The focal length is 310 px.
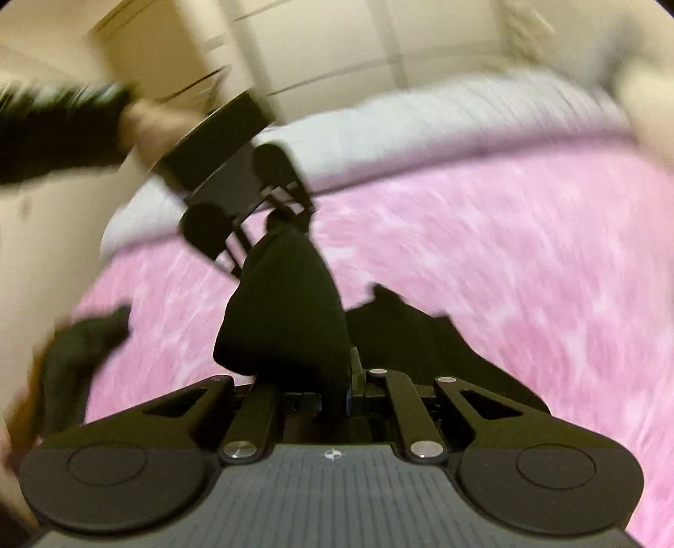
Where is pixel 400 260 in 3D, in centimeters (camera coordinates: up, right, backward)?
(4.7, 11.8, -52.8)

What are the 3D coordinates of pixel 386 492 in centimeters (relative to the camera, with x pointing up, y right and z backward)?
(-3.7, 1.0, -4.7)

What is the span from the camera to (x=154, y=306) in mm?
713

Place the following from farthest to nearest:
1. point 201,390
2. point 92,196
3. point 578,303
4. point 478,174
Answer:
point 92,196 > point 478,174 > point 578,303 > point 201,390

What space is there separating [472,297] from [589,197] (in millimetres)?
404

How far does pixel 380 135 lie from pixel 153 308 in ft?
2.498

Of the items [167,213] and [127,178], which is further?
[127,178]

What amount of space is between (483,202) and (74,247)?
7.396 ft

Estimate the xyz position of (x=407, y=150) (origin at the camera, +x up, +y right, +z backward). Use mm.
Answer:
(376, 209, -783)

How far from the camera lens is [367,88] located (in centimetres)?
178.5

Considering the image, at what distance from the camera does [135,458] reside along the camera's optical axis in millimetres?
48

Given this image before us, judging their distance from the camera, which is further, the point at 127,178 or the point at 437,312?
the point at 127,178

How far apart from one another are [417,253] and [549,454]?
0.499 meters

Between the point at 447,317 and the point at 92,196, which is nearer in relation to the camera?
the point at 447,317

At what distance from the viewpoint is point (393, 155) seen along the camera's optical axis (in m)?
0.793

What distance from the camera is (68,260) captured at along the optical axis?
4.950 ft

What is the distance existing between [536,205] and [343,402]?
2.028 feet

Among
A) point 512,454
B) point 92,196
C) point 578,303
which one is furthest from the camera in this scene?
point 92,196

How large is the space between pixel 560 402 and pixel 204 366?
0.519 meters

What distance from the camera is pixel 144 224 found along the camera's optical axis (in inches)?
39.37

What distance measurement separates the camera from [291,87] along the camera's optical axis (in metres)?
1.838

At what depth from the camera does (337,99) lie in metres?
1.852

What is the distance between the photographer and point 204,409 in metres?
0.071
